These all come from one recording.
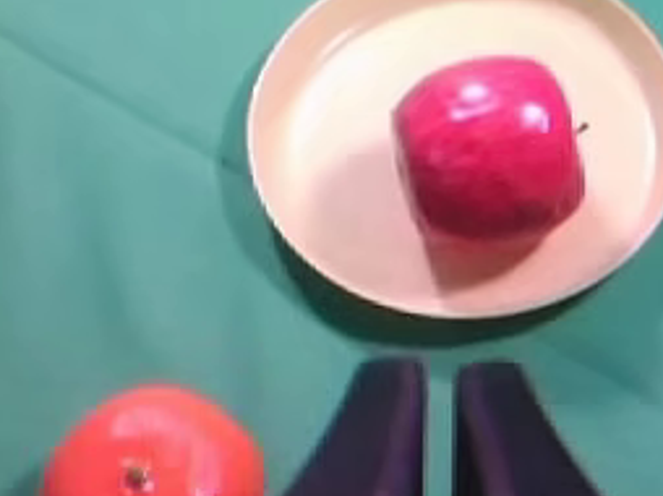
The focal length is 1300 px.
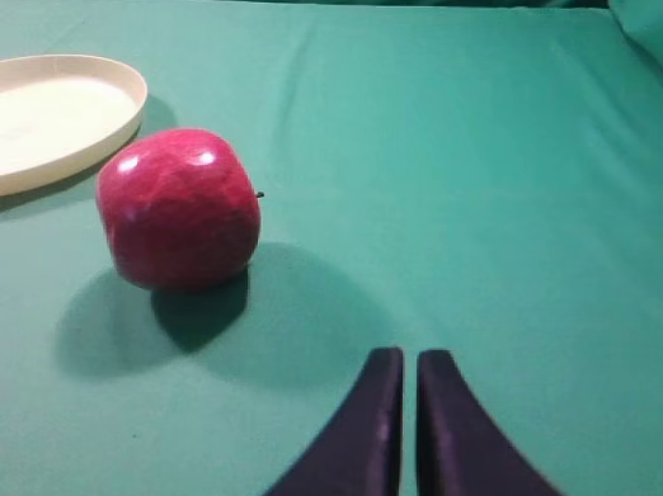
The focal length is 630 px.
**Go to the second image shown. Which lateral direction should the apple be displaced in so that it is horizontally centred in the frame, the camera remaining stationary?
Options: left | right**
right

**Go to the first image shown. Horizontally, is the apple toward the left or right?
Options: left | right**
right

